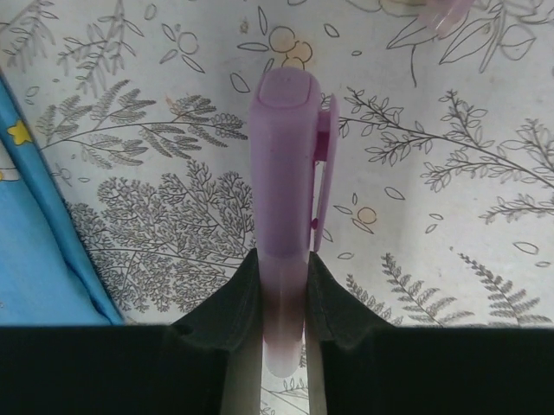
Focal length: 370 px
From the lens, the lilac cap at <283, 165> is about 77 millimetres away.
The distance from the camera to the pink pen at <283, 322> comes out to 115 millimetres.
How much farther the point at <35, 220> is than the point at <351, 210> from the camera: 36 millimetres.
